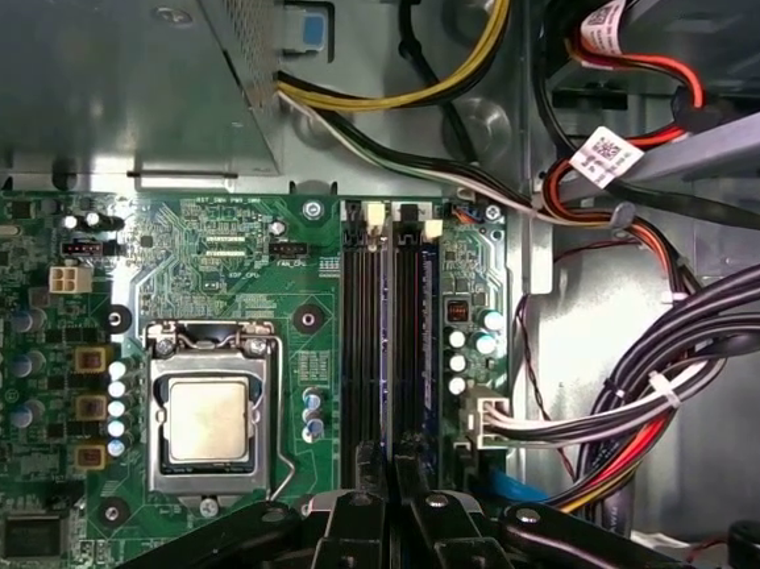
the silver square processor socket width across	3 cm.
